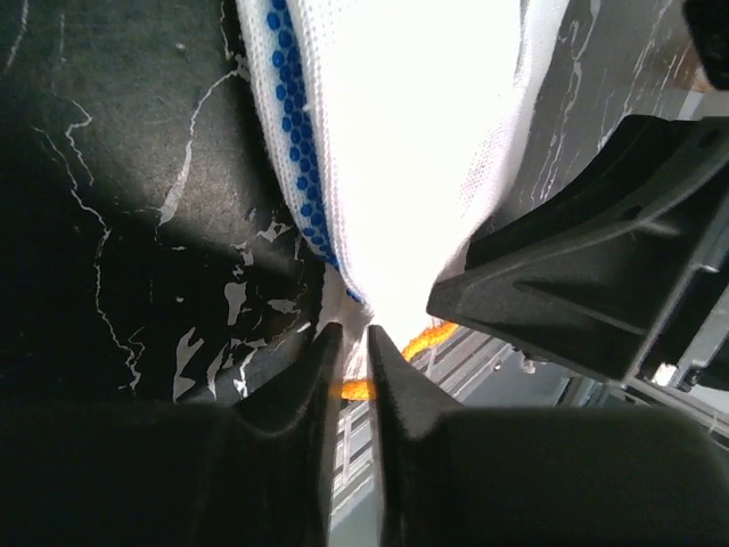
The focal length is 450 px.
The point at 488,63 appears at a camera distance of 0.14 m.
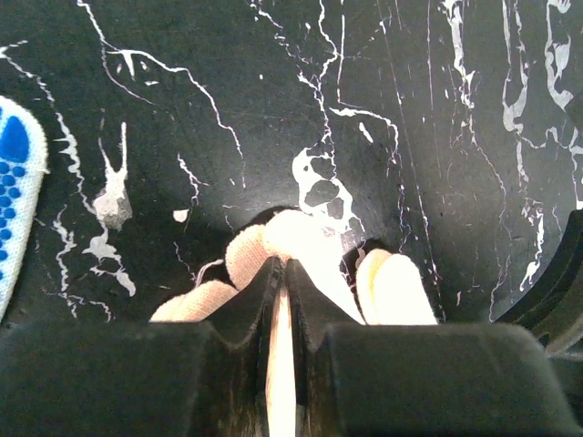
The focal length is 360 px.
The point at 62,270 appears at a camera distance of 0.13 m.
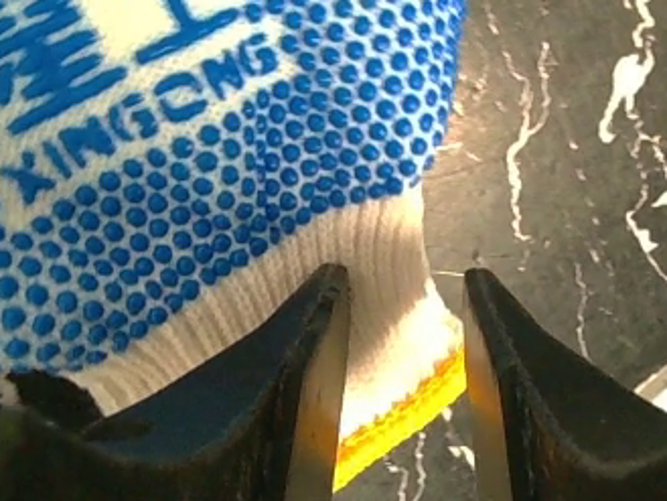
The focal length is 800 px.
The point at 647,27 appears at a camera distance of 0.17 m.
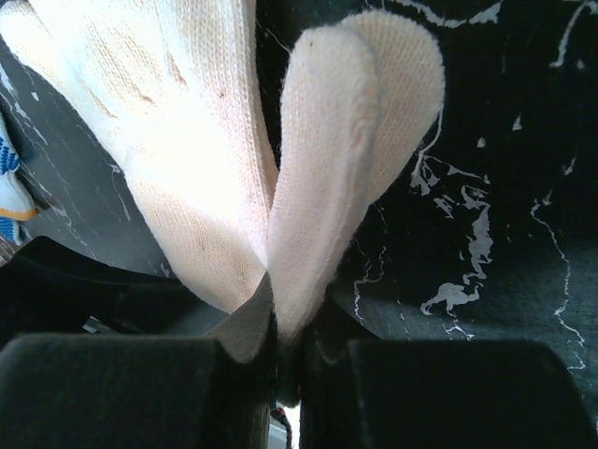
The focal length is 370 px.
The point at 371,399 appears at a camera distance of 0.03 m.
